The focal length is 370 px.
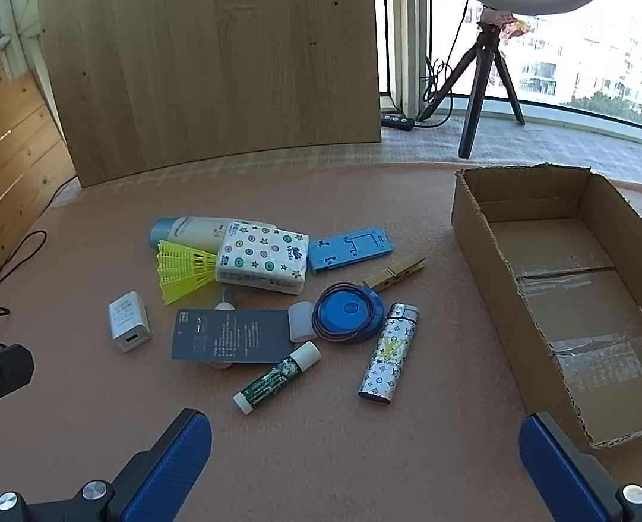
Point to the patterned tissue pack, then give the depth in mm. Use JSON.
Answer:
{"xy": [263, 261], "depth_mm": 302}

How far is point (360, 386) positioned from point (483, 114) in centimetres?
51.2

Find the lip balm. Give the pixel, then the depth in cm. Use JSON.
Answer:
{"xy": [275, 378], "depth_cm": 24.7}

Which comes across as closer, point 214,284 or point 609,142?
point 214,284

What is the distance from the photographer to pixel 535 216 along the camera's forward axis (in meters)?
0.332

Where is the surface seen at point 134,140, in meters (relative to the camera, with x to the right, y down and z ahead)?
(-0.307, -0.204, 0.525)

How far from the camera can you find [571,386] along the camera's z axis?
205 mm

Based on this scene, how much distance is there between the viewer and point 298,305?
289 millimetres

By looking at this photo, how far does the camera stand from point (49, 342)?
32.2 cm

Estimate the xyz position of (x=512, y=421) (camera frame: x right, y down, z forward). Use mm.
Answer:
(126, 105, 203)

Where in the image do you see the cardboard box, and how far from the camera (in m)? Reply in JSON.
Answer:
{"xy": [486, 264], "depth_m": 0.260}

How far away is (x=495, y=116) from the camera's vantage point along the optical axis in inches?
21.11

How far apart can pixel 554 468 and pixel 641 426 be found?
0.683 ft

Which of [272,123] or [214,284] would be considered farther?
[272,123]

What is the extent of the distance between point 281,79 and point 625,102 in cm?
62.8

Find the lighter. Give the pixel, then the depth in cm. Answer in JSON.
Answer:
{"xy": [388, 353], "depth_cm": 24.7}

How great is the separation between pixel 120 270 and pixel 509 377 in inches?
15.94

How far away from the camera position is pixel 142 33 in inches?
16.55

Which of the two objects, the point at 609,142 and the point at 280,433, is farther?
the point at 609,142

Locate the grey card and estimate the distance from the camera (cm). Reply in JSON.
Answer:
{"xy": [231, 338], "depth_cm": 27.5}

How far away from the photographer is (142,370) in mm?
279

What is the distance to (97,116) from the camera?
0.501 meters
